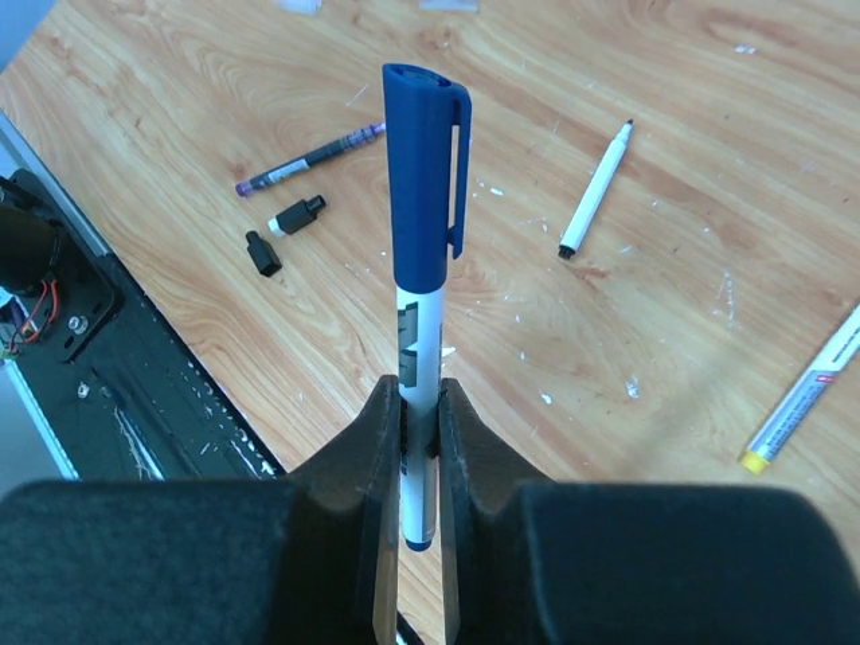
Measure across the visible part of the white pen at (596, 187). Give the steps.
Actual size ≈ 8.6 cm
Edges: (563, 258), (628, 121)
Size in pixels = √((628 − 563)² + (258 − 121)²) = 152 px
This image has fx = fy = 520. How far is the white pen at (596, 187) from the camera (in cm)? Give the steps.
Distance from the camera = focal length × actual size / size in pixels = 520 × 8.6 / 152 = 29.4 cm
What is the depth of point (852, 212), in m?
0.247
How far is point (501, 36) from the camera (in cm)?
33.6
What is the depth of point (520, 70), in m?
0.326
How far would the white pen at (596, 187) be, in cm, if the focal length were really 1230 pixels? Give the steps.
Distance from the camera = focal length × actual size / size in pixels = 1230 × 8.6 / 152 = 69.6 cm
